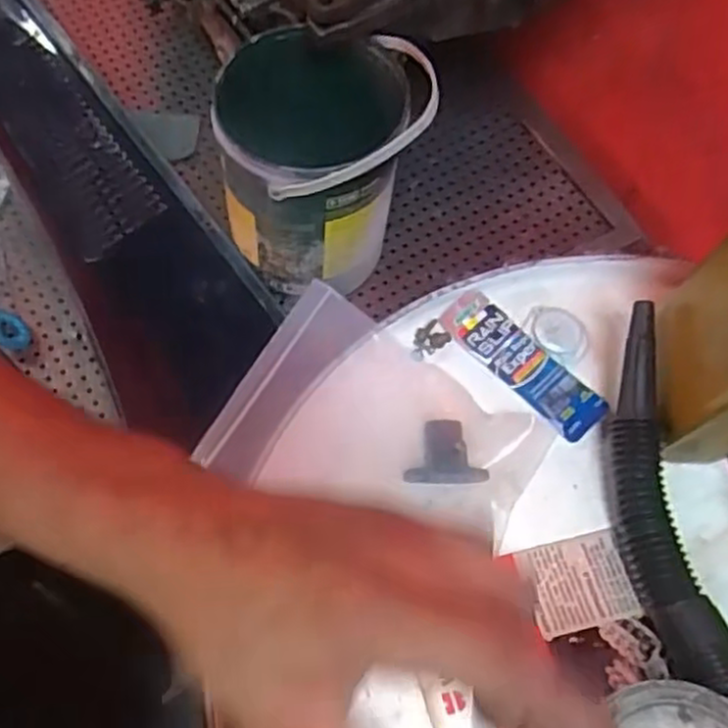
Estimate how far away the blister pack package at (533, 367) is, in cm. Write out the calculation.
Edges: (453, 302), (594, 428)
Physical span ~ 13.4 cm
Span in pixels = sqrt((594 - 453)**2 + (428 - 302)**2) = 189 px
Focal length ~ 730 px
Distance from the camera = focal length * physical span / span in pixels = 730 * 13.4 / 189 = 51.8 cm
